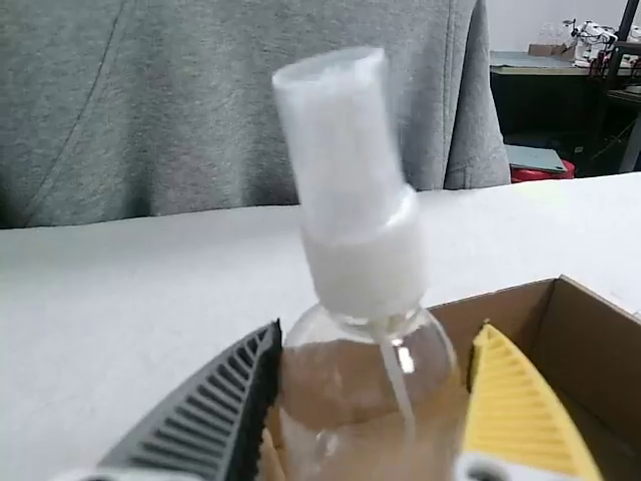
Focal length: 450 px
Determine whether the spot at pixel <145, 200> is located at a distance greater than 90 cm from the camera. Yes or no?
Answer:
no
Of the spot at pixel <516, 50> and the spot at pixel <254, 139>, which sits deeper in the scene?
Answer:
the spot at pixel <516, 50>
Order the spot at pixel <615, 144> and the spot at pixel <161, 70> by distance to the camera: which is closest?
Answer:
the spot at pixel <161, 70>
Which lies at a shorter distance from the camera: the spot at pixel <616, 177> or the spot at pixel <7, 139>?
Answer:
the spot at pixel <7, 139>
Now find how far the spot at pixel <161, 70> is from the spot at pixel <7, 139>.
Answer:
11.8 cm
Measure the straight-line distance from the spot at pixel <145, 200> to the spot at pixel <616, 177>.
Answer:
46.0 cm
